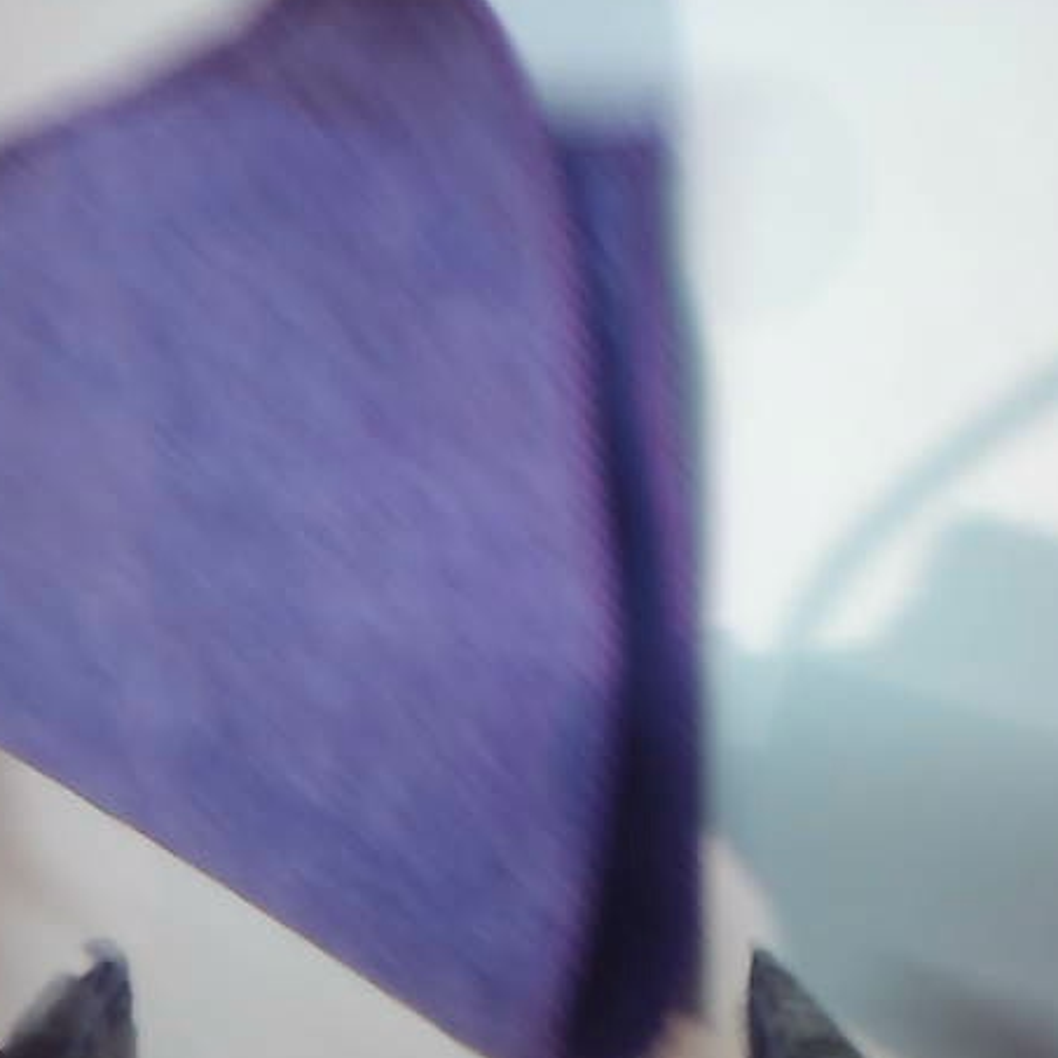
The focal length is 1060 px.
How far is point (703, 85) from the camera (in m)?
0.128
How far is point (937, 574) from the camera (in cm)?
11.6
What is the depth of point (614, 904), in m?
0.157
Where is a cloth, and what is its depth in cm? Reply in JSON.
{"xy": [265, 375], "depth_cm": 19.5}
